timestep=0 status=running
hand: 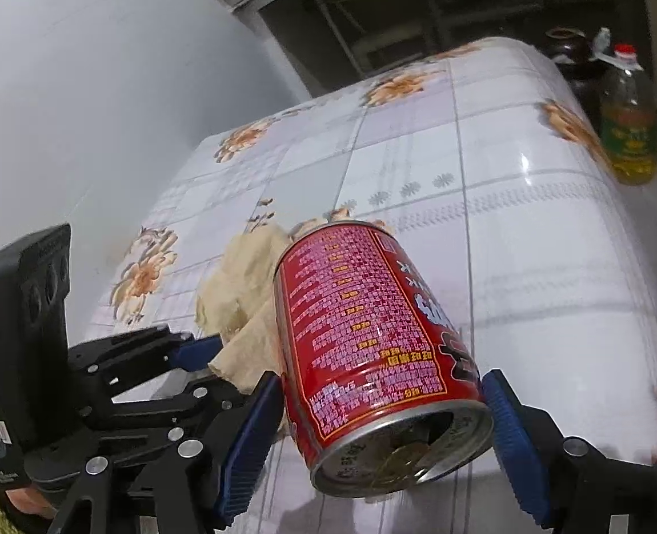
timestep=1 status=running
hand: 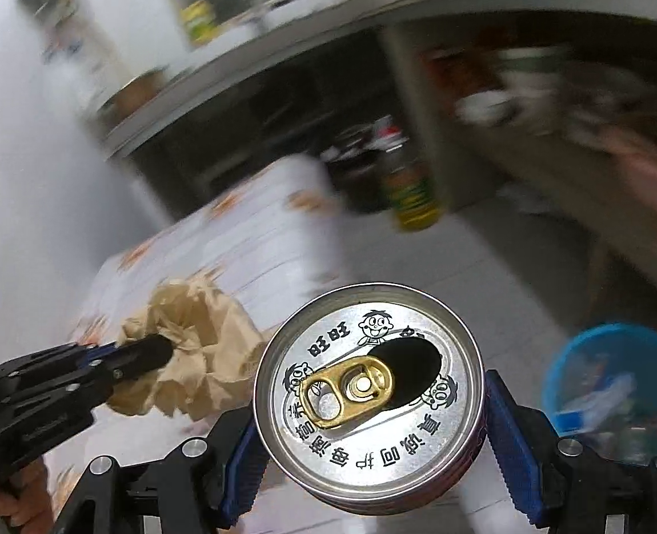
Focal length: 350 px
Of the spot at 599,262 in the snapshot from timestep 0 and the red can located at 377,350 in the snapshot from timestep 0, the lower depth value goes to the red can located at 377,350 in the snapshot from timestep 0.
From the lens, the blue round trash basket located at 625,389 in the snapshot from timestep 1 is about 14.2 in away.
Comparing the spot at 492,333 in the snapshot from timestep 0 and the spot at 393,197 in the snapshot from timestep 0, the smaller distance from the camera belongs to the spot at 492,333 in the snapshot from timestep 0.
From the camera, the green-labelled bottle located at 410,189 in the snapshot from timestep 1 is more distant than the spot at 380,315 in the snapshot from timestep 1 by 37.8 in.
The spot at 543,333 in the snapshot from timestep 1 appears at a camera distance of 26.2 in.
